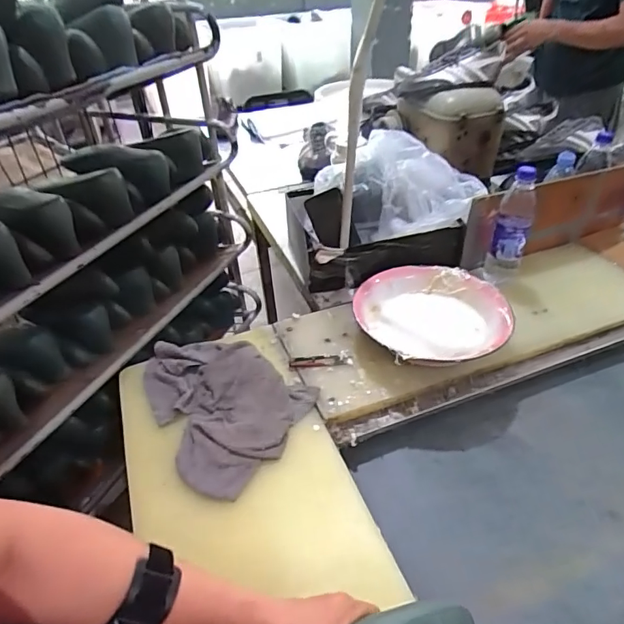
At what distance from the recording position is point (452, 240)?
2.864ft

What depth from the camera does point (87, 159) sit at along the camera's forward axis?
0.83 meters

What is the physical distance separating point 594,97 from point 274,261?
1.35 metres

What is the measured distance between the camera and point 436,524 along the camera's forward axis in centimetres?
60.4

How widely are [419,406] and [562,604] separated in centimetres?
28.8

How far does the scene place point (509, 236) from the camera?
0.82 meters

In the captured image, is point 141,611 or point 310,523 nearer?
point 141,611

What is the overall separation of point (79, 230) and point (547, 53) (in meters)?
1.40

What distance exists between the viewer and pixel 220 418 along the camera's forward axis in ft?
2.19

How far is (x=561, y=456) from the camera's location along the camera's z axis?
0.66m

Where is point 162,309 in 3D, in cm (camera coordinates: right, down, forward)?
(-30.1, -0.4, 94.4)

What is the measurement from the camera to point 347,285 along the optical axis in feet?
3.02

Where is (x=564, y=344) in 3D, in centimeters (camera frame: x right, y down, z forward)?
(42.1, 5.4, 77.5)

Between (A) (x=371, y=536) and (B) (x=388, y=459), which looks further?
(B) (x=388, y=459)

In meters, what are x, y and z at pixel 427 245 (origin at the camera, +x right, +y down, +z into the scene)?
(0.215, -0.124, 0.873)

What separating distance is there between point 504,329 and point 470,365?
0.08 meters

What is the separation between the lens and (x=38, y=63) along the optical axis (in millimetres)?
658

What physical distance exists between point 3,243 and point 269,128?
142.9 centimetres

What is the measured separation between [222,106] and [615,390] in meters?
1.50

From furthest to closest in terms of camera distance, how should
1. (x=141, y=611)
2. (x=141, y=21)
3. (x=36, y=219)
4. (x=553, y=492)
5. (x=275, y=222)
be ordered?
(x=275, y=222) → (x=141, y=21) → (x=36, y=219) → (x=553, y=492) → (x=141, y=611)

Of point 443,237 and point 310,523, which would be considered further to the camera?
point 443,237

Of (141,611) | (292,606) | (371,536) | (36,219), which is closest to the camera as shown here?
(141,611)

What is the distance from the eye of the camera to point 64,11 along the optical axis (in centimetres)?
79.2
